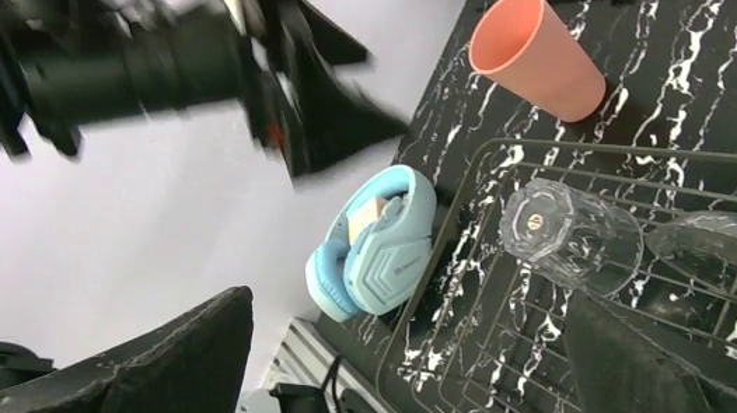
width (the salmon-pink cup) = 74 millimetres
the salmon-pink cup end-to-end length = 141 millimetres
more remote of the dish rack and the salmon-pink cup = the dish rack
